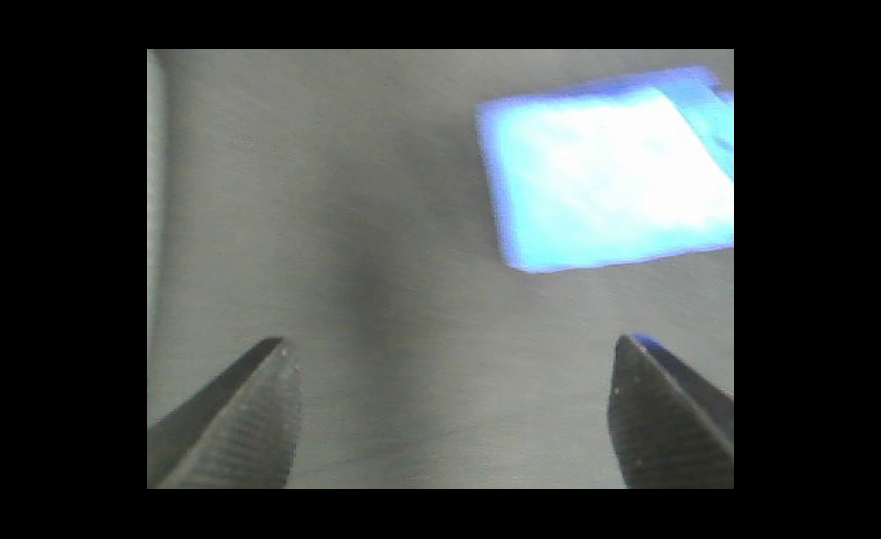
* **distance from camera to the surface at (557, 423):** 43 cm
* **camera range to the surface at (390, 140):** 43 cm
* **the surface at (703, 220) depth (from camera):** 39 cm
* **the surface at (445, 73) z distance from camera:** 43 cm
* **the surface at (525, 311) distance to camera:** 43 cm
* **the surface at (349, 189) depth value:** 42 cm
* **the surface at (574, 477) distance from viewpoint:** 43 cm
